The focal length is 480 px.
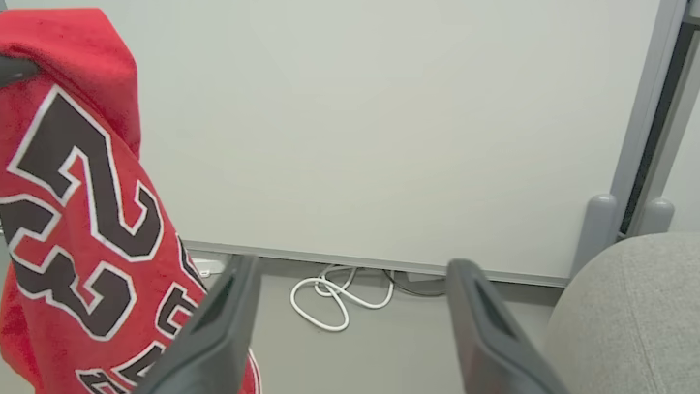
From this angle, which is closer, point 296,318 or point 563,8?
point 563,8

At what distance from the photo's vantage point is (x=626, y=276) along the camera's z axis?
0.381 meters

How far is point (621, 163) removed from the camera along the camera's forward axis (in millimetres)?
666

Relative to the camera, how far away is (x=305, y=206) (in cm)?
82.7

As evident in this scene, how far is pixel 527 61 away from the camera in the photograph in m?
0.635

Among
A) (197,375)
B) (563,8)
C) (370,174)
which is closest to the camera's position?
(197,375)

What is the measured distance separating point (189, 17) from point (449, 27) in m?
0.375

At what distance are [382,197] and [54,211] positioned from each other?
62.4 cm

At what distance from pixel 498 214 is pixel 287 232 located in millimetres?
370

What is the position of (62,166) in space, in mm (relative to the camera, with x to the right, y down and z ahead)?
(-110, -11, 183)

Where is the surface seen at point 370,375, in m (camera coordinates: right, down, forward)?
(0.031, 0.276, 0.707)

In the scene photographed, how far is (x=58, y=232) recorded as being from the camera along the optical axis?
18.4 centimetres

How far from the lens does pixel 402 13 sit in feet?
2.120

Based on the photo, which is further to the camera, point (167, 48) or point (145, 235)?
point (167, 48)

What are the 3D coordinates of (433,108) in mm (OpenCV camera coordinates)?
(119, -125, 694)

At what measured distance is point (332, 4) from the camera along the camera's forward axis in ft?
2.176

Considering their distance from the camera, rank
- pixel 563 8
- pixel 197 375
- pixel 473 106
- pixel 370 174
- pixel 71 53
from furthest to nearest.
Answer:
pixel 370 174 > pixel 473 106 > pixel 563 8 > pixel 71 53 > pixel 197 375

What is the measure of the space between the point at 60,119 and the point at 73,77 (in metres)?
0.017

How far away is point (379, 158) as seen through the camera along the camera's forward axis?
75.1 cm

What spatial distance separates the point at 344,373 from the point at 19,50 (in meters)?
0.641

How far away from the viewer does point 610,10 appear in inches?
23.06

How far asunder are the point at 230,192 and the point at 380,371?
40.5 centimetres
